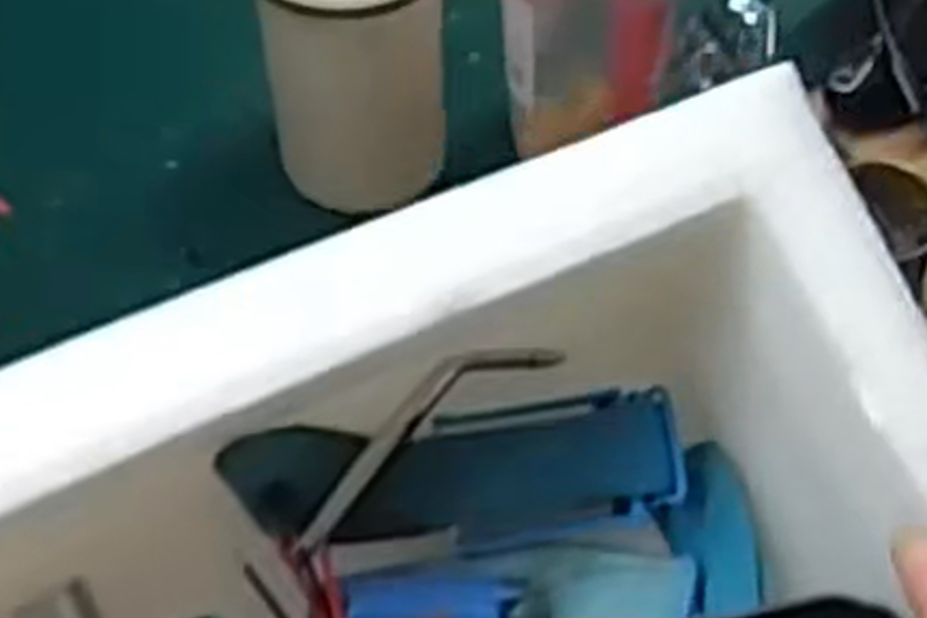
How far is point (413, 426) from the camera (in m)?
0.310
